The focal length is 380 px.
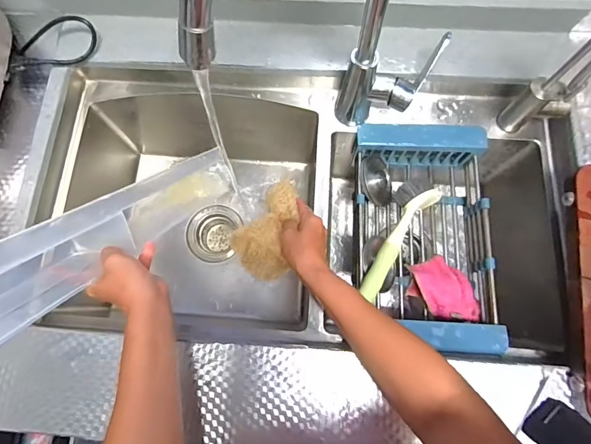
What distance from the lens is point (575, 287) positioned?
0.472 meters

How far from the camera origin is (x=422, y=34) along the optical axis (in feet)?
1.796

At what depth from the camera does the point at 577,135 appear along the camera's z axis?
539 mm

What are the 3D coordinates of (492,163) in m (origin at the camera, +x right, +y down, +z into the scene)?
(0.350, -0.106, 0.684)

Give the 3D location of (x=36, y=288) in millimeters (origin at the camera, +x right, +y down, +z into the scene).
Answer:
(-344, 87, 501)

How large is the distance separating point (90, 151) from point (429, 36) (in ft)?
1.976

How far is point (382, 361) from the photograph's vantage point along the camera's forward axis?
39.1 centimetres

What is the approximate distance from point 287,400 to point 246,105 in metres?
0.490

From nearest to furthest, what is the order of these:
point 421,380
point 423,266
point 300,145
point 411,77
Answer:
point 421,380 → point 411,77 → point 423,266 → point 300,145

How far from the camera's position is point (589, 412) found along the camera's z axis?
434mm

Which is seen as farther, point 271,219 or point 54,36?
point 54,36

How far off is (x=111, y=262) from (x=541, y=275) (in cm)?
67.3

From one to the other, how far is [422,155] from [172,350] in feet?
1.610

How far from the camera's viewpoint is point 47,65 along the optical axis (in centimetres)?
55.9

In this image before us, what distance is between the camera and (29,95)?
55.7 cm

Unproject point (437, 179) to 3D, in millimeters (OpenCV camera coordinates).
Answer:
(246, -75, 665)

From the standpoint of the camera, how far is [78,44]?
1.922 feet

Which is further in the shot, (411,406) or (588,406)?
(588,406)

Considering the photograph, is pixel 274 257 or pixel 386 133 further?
pixel 386 133

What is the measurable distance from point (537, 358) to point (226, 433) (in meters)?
0.405

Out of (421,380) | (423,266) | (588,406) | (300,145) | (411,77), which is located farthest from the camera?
(300,145)

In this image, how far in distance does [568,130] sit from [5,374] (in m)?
1.153

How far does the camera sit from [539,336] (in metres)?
0.659
